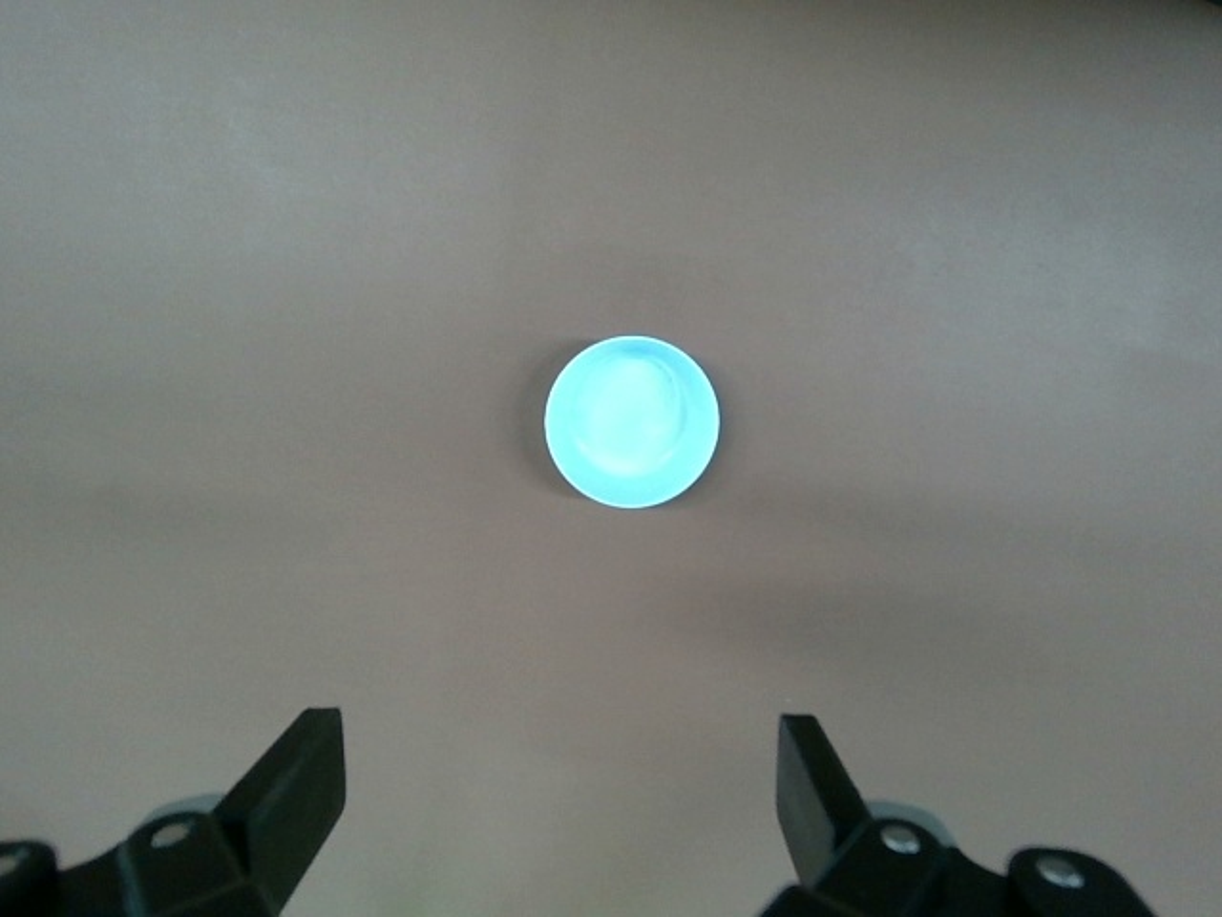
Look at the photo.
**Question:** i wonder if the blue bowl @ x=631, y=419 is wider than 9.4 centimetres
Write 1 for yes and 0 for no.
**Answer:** 1

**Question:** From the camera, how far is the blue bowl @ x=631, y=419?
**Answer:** ~54.9 centimetres.

